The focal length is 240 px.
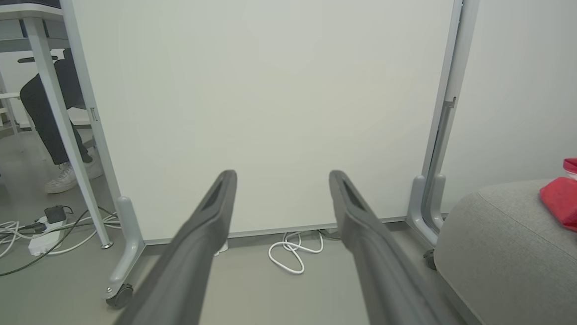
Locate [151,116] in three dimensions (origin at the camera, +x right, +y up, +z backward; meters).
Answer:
(-0.368, 0.125, -0.649)

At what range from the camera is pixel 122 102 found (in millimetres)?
628

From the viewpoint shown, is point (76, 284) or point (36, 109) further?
point (36, 109)

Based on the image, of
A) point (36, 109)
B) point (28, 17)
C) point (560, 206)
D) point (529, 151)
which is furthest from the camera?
point (36, 109)

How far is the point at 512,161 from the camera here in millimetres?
840

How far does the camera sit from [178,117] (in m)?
0.658

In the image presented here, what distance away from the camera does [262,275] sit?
75.0 cm

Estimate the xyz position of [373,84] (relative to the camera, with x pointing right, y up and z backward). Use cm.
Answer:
(24.4, 22.3, -68.4)

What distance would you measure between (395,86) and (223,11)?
1.648 ft

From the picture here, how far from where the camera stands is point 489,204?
1.611 ft

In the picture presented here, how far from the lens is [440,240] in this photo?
600 mm

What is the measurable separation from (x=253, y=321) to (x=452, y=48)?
924 millimetres

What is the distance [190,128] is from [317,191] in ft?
1.412

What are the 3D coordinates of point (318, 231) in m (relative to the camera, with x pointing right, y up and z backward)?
(0.115, -0.265, -0.926)

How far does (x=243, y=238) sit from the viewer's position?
0.907m

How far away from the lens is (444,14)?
633 millimetres

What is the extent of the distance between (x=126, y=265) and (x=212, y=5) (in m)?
0.747

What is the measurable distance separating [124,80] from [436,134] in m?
0.925

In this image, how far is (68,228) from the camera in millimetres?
954

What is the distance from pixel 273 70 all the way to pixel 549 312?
0.711 meters

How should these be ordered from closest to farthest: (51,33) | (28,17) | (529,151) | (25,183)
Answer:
1. (28,17)
2. (51,33)
3. (529,151)
4. (25,183)

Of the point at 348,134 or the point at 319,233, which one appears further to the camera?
the point at 319,233

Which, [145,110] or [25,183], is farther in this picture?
[25,183]
